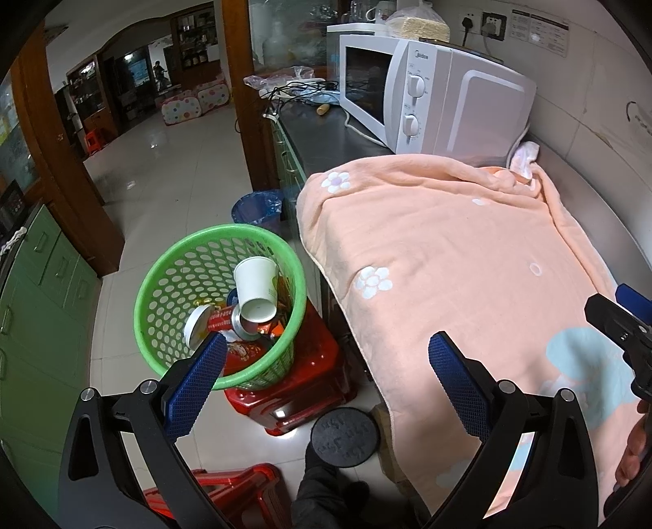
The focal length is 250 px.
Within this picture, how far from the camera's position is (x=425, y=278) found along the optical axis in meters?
0.29

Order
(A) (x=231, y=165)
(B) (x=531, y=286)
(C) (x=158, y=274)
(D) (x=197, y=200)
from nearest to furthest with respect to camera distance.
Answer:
1. (B) (x=531, y=286)
2. (C) (x=158, y=274)
3. (D) (x=197, y=200)
4. (A) (x=231, y=165)

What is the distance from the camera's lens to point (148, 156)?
2260mm

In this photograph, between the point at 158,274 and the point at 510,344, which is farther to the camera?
the point at 158,274

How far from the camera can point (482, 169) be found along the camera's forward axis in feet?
1.26

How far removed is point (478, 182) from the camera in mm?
379

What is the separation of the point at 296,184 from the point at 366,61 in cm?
36.4

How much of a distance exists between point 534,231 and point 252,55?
1.08 m

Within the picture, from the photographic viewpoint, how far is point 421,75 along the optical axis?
0.29m

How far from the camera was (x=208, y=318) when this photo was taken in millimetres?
399

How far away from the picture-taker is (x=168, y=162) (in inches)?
81.58

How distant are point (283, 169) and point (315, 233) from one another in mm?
585

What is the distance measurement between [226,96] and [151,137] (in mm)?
1369

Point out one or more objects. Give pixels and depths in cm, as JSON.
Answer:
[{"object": "green basket", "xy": [163, 261], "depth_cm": 35.0}, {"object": "peach towel", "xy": [469, 261], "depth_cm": 30.1}, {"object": "red can", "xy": [222, 320], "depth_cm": 36.8}, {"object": "red stool", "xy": [302, 391], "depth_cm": 51.8}, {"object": "dark round disc", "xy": [344, 436], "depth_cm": 62.1}, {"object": "white microwave", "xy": [428, 102], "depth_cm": 30.4}]

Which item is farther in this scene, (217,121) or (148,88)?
(148,88)

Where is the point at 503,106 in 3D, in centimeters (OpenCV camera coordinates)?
(32.6, -29.2, 31.1)

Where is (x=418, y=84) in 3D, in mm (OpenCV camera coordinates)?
(141, -279, 300)

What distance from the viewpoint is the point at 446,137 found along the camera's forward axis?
1.174 feet
